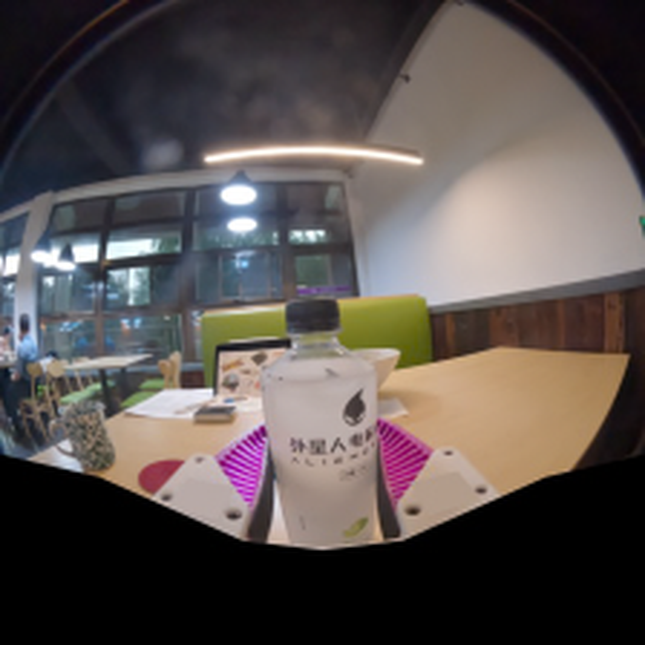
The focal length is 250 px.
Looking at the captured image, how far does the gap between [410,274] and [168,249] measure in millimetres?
2910

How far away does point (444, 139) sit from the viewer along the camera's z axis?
124.7 cm

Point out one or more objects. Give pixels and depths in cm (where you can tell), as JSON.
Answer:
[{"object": "water bottle", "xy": [323, 433]}, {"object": "worktop", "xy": [519, 404], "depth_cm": 32.5}]

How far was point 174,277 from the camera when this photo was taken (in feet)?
9.061

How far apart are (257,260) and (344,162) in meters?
1.797

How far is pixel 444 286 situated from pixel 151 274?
3288 millimetres

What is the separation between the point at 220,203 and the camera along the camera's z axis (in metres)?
2.932

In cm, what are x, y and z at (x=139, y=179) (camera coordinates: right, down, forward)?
(-250.3, -191.5, 225.1)

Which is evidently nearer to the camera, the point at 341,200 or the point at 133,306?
the point at 133,306

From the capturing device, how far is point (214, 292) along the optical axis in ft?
9.621

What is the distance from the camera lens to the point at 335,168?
10.045 ft

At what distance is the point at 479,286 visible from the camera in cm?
130.0

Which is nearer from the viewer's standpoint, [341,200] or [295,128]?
[295,128]

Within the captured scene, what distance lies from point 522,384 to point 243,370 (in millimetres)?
744

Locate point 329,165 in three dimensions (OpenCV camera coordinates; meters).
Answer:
(0.077, -2.140, 2.989)

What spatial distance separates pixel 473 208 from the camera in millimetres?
1215

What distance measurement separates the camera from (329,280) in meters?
3.380

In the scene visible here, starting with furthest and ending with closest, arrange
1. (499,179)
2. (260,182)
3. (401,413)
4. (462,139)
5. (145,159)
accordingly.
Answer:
(260,182)
(145,159)
(462,139)
(499,179)
(401,413)
